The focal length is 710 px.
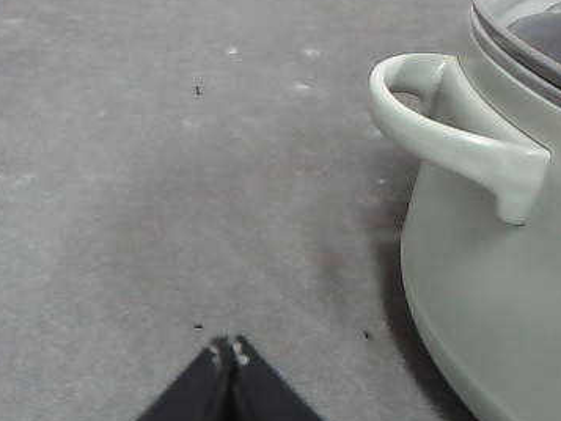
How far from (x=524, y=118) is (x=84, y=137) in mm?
297

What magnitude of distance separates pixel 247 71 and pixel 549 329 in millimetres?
372

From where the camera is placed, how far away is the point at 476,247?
23.4 centimetres

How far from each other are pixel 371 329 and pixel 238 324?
59mm

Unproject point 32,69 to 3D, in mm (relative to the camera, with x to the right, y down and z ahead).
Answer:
(-182, -103, 514)

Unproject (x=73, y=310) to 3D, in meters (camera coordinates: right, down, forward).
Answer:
(-0.091, 0.044, 0.307)

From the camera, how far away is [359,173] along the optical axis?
1.398 ft

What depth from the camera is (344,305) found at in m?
0.326

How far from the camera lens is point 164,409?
0.326ft

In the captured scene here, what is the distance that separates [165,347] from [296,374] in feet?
0.180

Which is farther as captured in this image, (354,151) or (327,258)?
(354,151)

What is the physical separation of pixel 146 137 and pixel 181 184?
0.060 metres

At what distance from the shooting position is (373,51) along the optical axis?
59.5 centimetres

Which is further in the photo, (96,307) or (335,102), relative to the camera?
(335,102)

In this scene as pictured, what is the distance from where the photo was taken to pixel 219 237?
0.360 metres

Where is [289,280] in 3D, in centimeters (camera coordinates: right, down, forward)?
(0.4, 3.3, 33.7)

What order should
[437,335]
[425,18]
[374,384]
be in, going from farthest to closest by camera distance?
1. [425,18]
2. [374,384]
3. [437,335]

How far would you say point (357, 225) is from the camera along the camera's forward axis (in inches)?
14.96

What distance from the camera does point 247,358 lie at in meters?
0.118

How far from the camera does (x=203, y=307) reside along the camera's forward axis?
317 mm

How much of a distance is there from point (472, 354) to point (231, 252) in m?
0.141

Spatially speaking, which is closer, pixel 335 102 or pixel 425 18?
pixel 335 102

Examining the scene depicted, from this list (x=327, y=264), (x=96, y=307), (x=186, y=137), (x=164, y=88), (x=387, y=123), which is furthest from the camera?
(x=164, y=88)
